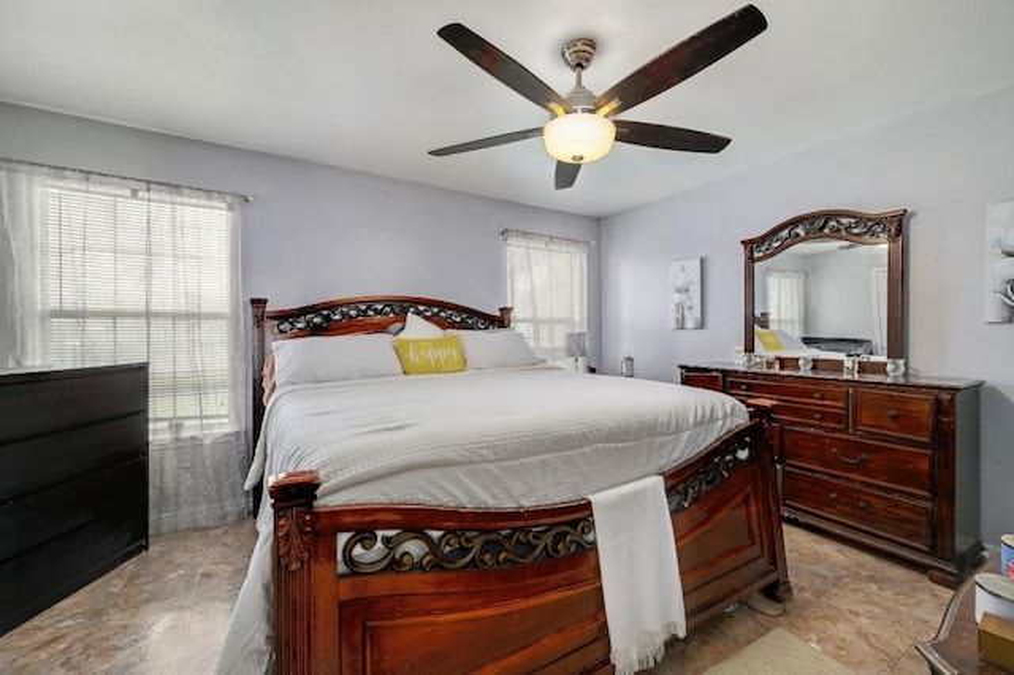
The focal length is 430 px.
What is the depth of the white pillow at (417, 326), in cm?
332.0
